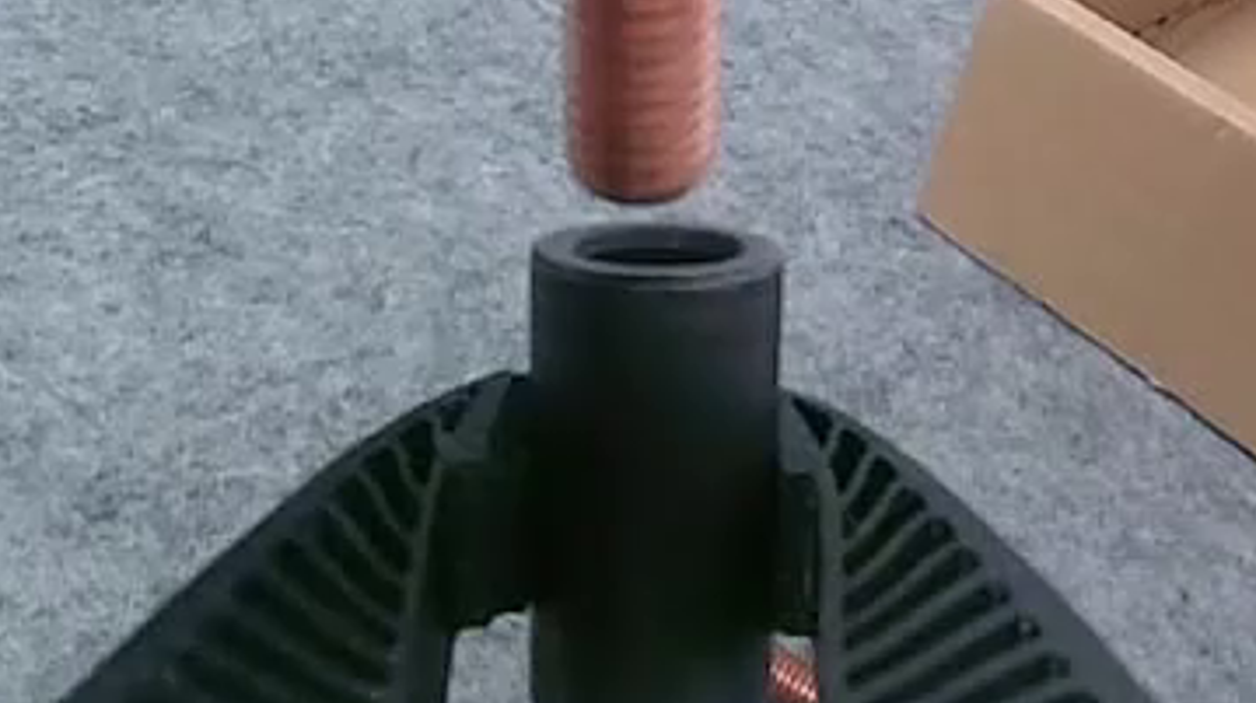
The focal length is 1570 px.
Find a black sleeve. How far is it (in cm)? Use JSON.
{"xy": [655, 327], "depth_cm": 11.6}
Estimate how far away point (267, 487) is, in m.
0.272
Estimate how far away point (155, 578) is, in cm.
25.4
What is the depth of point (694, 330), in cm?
11.7
